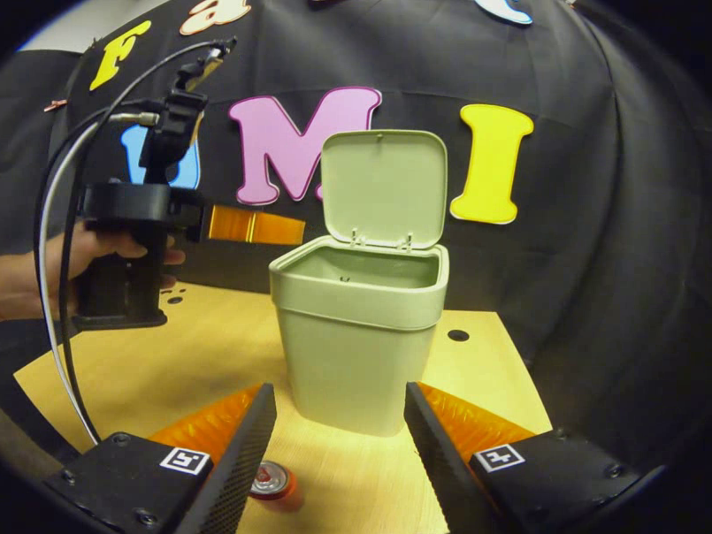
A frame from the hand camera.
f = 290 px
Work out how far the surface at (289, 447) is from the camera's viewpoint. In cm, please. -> 32.7
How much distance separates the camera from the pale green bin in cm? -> 28.9
